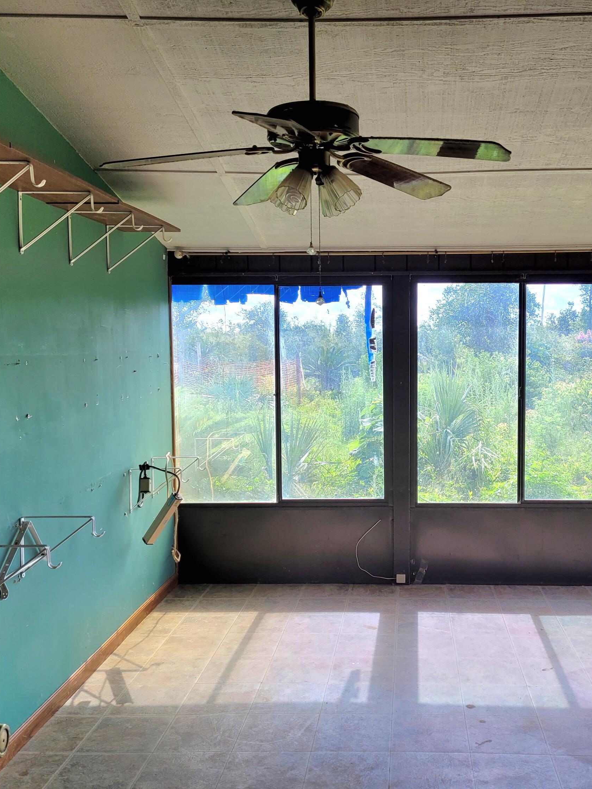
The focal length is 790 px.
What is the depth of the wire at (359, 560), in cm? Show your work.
Edges: (376, 520), (389, 581)
True span ≈ 40.2 cm
Apparent span = √((389 − 376)² + (581 − 520)²) = 62 px
Depth = focal length × true span / apparent span = 790 × 40.2 / 62 = 512.2 cm
